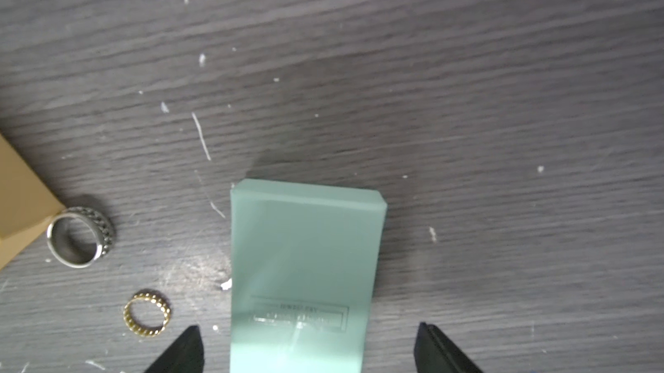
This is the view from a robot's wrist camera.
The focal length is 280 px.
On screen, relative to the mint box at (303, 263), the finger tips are lower.
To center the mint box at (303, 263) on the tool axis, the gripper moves 6 millimeters to the left and 23 millimeters up.
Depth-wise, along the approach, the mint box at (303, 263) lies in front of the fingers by 9 millimeters.
